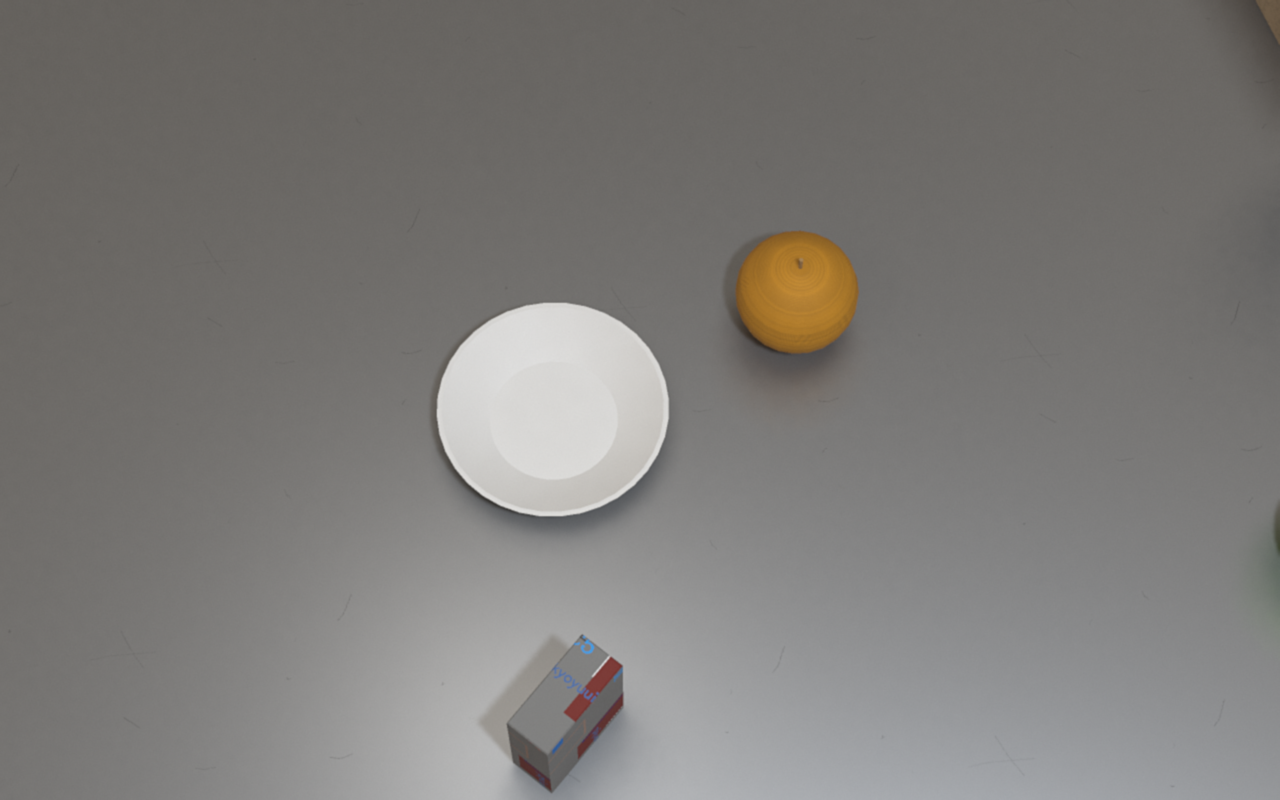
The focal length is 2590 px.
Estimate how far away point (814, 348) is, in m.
1.587
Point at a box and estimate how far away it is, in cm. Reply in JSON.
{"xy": [566, 713], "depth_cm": 144.0}
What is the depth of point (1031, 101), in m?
1.690
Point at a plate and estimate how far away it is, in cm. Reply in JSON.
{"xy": [552, 409], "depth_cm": 160.0}
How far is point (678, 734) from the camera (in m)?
1.523
